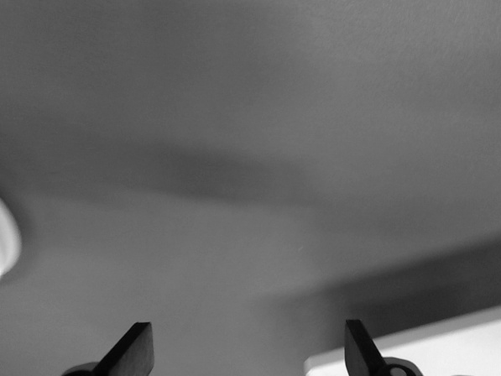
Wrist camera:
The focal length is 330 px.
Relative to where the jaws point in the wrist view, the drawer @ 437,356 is 7 cm down.
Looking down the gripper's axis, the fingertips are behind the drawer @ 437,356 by 10 cm.
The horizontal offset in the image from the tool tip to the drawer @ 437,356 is 15 cm to the right.
